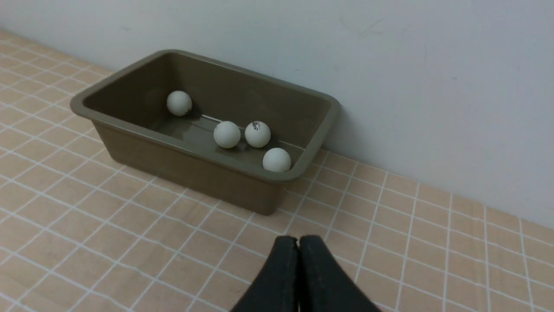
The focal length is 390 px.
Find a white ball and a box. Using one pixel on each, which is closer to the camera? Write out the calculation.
White ball: at (275, 157), depth ~ 54.0 cm
Box: at (158, 142), depth ~ 44.4 cm
Compare the depths: 44.4 < 54.0
Answer: box
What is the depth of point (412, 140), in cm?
57.5
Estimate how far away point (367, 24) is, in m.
0.51
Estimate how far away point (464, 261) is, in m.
0.48
